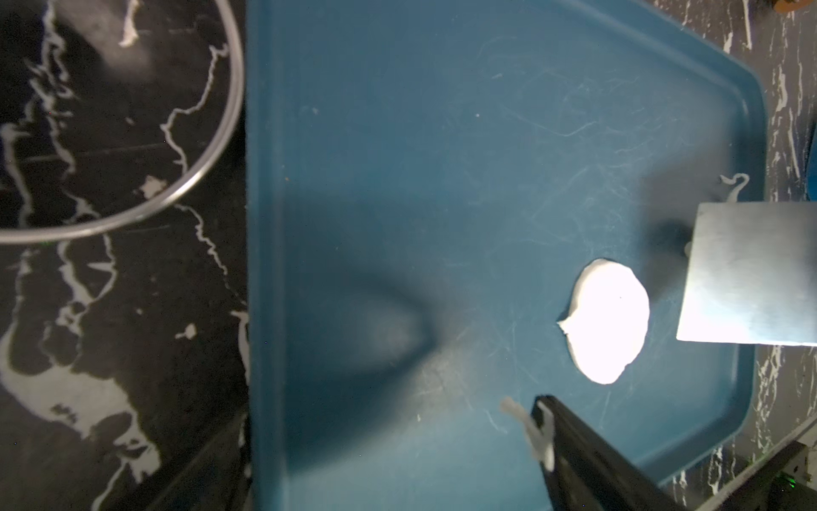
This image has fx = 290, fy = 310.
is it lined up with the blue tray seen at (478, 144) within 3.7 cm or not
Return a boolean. false
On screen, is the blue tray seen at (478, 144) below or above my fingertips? above
